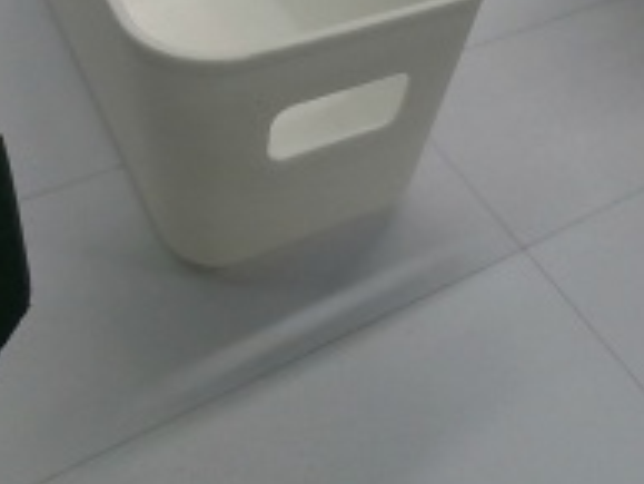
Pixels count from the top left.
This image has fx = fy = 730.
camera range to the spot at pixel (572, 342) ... 22.8 cm.
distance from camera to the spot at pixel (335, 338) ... 22.1 cm.
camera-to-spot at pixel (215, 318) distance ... 22.1 cm.
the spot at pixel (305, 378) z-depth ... 21.3 cm.
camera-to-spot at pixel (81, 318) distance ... 21.7 cm.
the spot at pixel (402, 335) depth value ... 22.4 cm.
